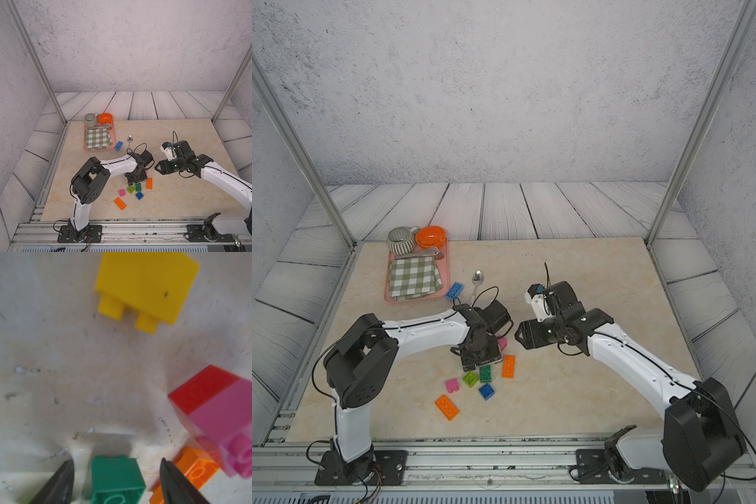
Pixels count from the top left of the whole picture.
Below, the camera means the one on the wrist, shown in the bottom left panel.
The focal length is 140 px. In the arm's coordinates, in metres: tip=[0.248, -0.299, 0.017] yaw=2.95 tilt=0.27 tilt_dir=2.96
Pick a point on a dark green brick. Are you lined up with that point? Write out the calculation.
Dark green brick: at (116, 479)
Going straight down, the gripper lands at: (114, 465)
Error right in the image ≈ -0.002 m
Error up in the image ≈ 0.005 m, ignoring height (the point only appears below the landing spot because of the viewpoint)
Image right, in the arm's axes = (cos(yaw), sin(yaw)) = (cos(2.95), sin(2.95)) = (-0.982, 0.190)
Image up, in the arm's axes = (-sin(yaw), cos(yaw)) = (-0.190, -0.982)
Move = error right * image right + error up * image up = -0.002 * (-0.982, 0.190) + 0.005 * (-0.190, -0.982) = (0.001, -0.005) m
New position = tip + move = (0.248, -0.299) + (0.001, -0.005) = (0.249, -0.304) m
Distance to move = sqrt(0.001^2 + (-0.005)^2) = 0.005 m
Lined up (within 0.02 m)? 0.005 < 0.02, so yes
